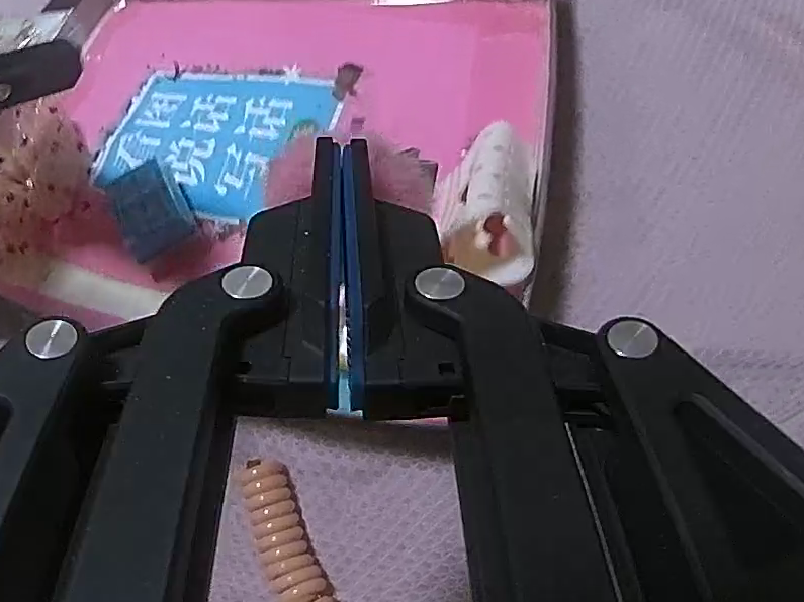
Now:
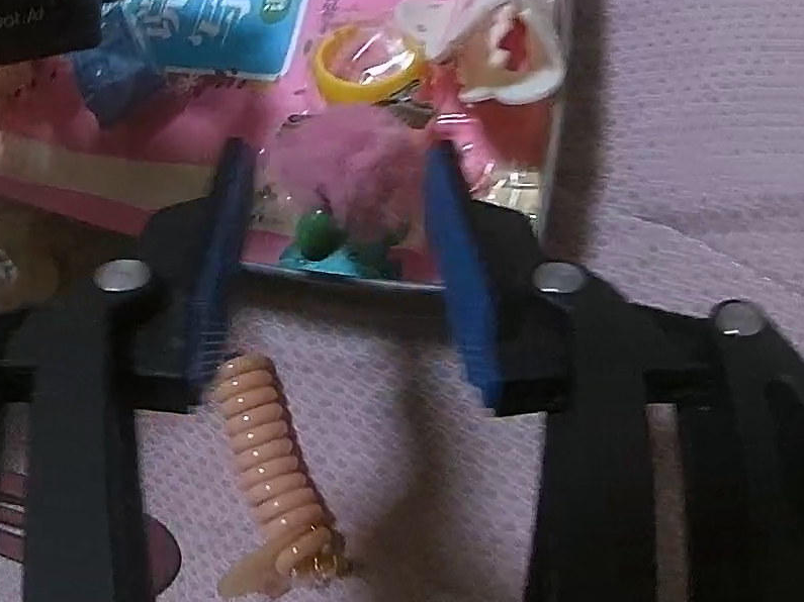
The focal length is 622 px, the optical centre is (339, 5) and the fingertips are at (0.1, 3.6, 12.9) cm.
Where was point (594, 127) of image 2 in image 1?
[558, 297]
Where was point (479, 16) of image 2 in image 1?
[469, 211]
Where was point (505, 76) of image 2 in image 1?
[487, 258]
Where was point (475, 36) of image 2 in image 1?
[465, 225]
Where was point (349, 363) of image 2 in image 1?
[351, 470]
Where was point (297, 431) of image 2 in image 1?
[306, 522]
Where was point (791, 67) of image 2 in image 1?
[733, 240]
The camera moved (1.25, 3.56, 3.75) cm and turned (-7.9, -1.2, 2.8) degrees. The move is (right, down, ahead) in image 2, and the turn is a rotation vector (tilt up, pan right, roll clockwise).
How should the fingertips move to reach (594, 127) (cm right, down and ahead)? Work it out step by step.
Same point in image 1: (558, 297)
Lens distortion: too large to triangulate
Depth ≈ 17.6 cm
Right of the camera ≈ 7.8 cm
Down from the camera ≈ 3.7 cm
Offset = (right, down, depth) - fingertips = (7.8, 3.7, 17.6) - (0.1, 3.6, 12.9) = (7.7, 0.1, 4.7) cm
Between the fingers? no
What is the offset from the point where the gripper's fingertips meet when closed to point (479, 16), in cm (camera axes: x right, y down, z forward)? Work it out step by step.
Same point in image 1: (469, 211)
Lens distortion: too large to triangulate
Depth ≈ 14.7 cm
Right of the camera = (x - centre x) * depth / focal length = (479 - 339) * 14.7 / 622 = 3.3 cm
Down from the camera = (y - centre y) * depth / focal length = (16 - 5) * 14.7 / 622 = 0.3 cm
Offset = (right, down, depth) - fingertips = (3.3, 0.3, 14.7) - (0.1, 3.6, 12.9) = (3.2, -3.3, 1.8) cm
Between the fingers? no
